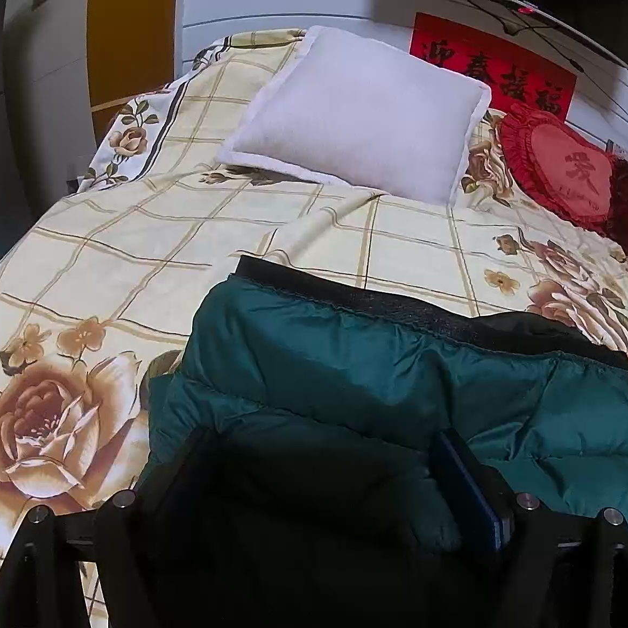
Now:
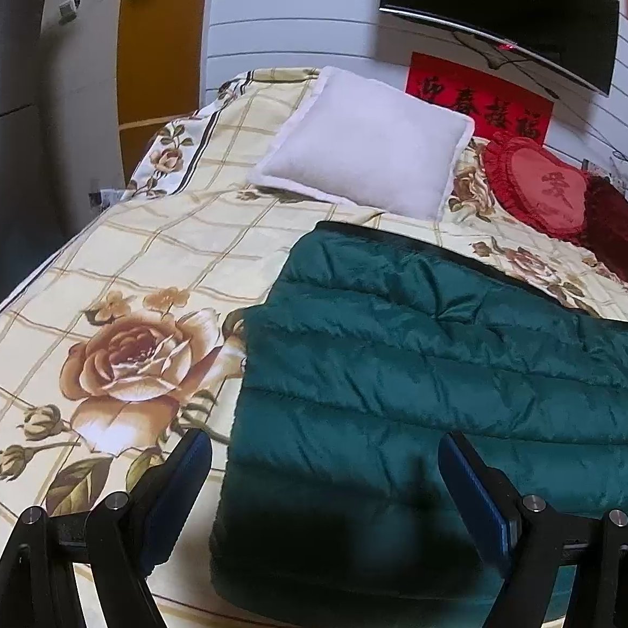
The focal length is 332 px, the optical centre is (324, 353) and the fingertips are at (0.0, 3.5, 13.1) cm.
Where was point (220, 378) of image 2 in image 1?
[126, 481]
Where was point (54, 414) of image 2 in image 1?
out of view
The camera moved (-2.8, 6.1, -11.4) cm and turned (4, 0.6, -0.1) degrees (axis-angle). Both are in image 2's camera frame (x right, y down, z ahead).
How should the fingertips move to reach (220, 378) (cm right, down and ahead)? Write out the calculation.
In image 1: (126, 481)
Lens distortion: too large to triangulate
Estimated depth ≈ 25.7 cm
Right of the camera ≈ -8.3 cm
Down from the camera ≈ 2.0 cm
Offset = (right, down, depth) − fingertips = (-8.3, 2.0, 25.7) − (0.0, 3.5, 13.1) = (-8.3, -1.5, 12.6) cm
If I closed now, would that point be between the fingertips? no
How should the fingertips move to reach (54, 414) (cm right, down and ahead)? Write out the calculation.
In image 1: out of view, so can't triangulate
Estimated depth ≈ 21.6 cm
Right of the camera ≈ -23.7 cm
Down from the camera ≈ 5.3 cm
Offset = (right, down, depth) − fingertips = (-23.7, 5.3, 21.6) − (0.0, 3.5, 13.1) = (-23.7, 1.8, 8.5) cm
If I closed now, would that point be between the fingertips? no
